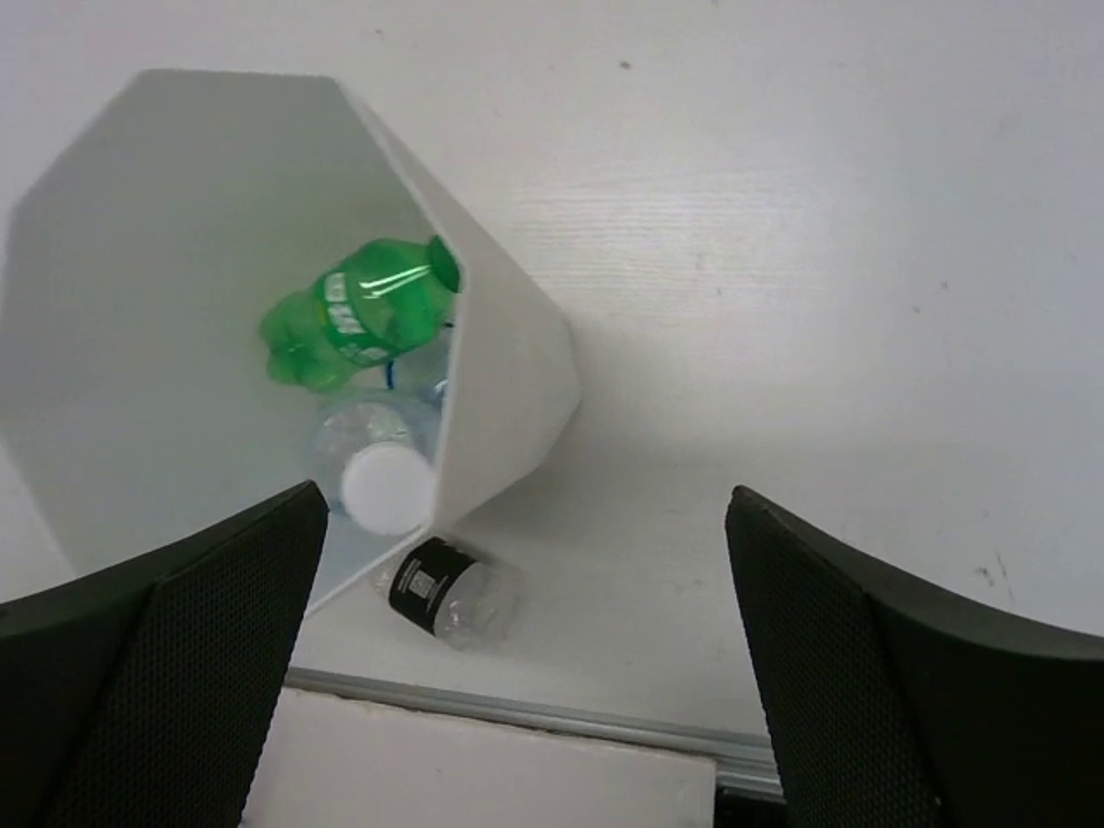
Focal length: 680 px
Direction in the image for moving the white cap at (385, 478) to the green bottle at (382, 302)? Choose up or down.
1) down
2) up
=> 2) up
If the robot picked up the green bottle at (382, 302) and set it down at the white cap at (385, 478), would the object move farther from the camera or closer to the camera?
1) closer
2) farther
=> 1) closer
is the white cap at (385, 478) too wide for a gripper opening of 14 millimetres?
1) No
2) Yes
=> 2) Yes
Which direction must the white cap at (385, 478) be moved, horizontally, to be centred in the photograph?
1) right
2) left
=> 1) right
